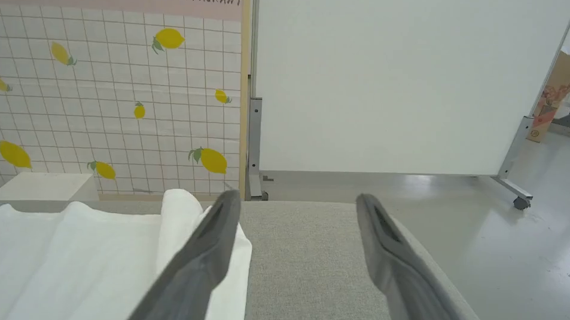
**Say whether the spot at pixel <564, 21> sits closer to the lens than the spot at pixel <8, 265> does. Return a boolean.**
False

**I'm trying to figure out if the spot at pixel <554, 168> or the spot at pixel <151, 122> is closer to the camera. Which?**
spot at pixel <151, 122>

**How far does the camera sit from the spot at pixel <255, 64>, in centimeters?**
99.9

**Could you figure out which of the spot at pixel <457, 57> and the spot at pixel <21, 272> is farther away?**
spot at pixel <457, 57>

